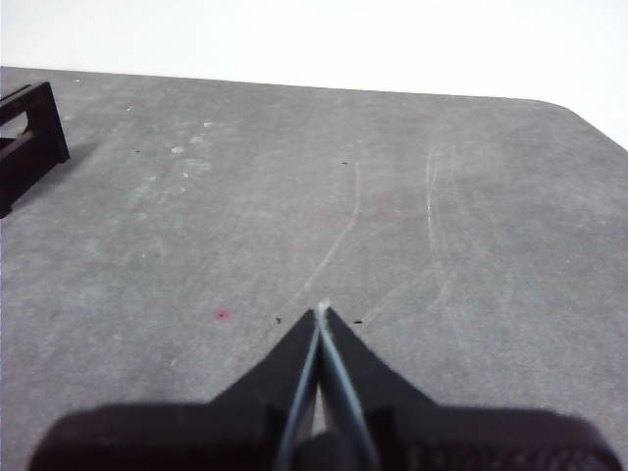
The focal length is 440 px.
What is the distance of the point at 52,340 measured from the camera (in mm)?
263

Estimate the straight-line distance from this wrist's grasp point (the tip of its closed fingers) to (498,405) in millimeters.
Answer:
166

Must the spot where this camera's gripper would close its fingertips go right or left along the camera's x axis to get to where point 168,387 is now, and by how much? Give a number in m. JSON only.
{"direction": "left", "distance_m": 0.084}

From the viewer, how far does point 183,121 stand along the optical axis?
0.565 meters

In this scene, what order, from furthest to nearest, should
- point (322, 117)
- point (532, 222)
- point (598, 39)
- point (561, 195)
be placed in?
point (598, 39)
point (322, 117)
point (561, 195)
point (532, 222)

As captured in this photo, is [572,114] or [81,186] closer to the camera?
[81,186]

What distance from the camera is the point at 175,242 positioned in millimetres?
351

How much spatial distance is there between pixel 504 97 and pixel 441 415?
30.69 inches

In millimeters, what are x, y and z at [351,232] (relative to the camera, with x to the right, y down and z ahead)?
(26, -2, 381)

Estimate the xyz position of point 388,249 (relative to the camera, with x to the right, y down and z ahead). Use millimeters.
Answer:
(54, 13, 363)

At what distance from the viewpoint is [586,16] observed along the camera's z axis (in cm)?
65.3

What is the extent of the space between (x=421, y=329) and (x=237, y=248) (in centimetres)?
15.4

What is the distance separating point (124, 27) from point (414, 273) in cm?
61.0

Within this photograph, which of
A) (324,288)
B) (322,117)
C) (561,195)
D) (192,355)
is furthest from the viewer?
(322,117)

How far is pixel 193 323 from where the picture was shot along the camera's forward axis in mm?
283

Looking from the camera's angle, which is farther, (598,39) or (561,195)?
(598,39)

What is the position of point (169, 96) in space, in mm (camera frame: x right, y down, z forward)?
(-219, -198, 638)

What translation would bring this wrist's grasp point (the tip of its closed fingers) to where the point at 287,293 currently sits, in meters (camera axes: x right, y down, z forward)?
(-0.024, 0.016, 0.177)

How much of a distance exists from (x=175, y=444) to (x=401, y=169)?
1.514ft

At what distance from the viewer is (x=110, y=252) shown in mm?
335

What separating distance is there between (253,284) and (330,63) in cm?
49.6

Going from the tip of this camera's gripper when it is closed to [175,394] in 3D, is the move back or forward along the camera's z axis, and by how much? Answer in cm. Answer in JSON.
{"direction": "forward", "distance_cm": 10.6}

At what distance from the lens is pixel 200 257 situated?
0.338 m

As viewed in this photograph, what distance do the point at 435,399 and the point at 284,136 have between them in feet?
1.258

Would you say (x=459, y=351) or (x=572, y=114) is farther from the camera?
(x=572, y=114)

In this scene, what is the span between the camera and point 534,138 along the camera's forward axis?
59.1 centimetres

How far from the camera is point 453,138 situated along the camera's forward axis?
577mm
